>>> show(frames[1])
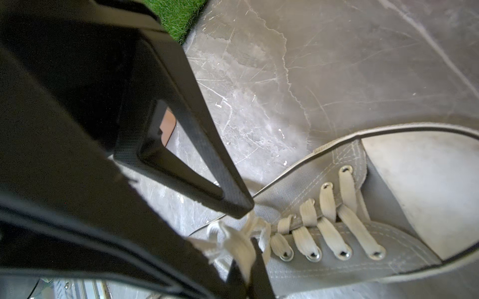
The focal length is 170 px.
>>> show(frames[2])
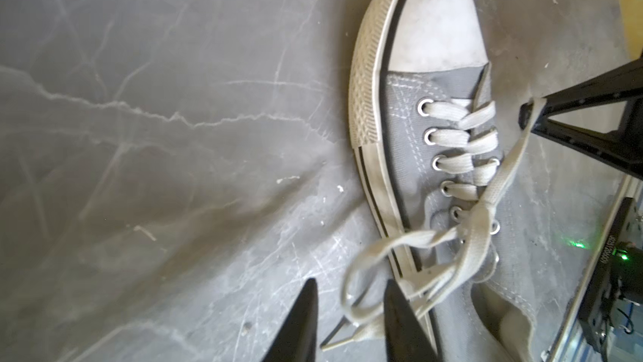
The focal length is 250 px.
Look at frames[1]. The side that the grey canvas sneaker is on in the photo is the right.
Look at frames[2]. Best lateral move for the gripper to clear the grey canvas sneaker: left.
